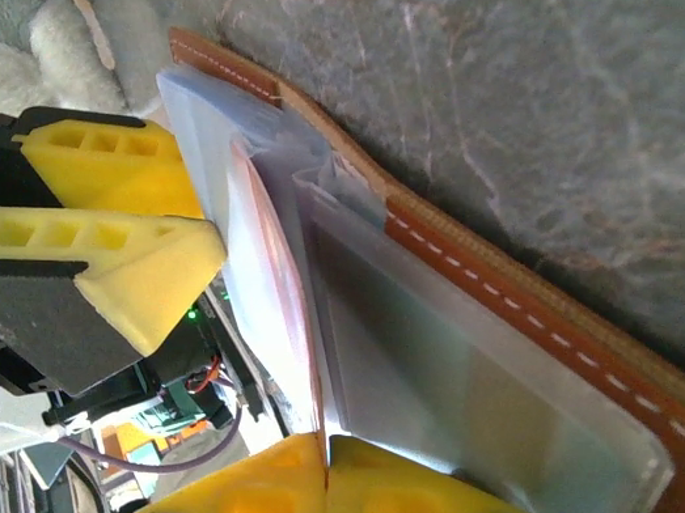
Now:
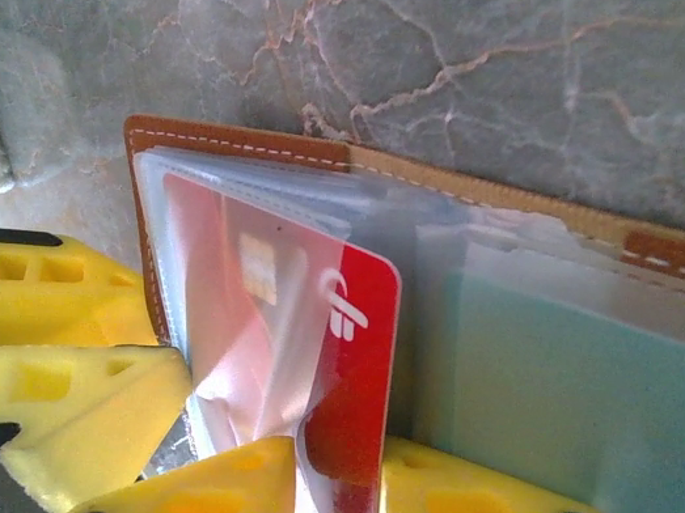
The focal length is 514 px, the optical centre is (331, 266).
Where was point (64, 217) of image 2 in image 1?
hidden
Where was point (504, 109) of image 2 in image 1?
[252, 4]
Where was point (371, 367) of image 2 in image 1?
moved
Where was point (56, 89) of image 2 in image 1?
[126, 30]
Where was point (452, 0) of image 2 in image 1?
out of view
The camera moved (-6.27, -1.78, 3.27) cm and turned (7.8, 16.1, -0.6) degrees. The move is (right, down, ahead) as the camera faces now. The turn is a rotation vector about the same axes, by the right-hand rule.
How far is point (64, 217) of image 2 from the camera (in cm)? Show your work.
Match in image 1: hidden, so can't triangulate
Estimated depth ≈ 25.1 cm
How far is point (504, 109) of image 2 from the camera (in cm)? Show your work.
Match in image 1: (252, 4)
Lens distortion: small
Corrected for the turn = (252, 4) rotated by (-7.8, -16.1, 0.6) degrees = (105, 68)
Shift in x = 105 - 504 = -399 px
Pixels from centre = 105 - 331 = -226 px
Depth = (focal length * move right - pixels from centre * move ahead) / shift = (514 * (-6.27) - (-226) * 3.27) / (-399) = (-3222.78 - (-739.02)) / (-399) = -2483.76 / (-399) = 6.2 cm
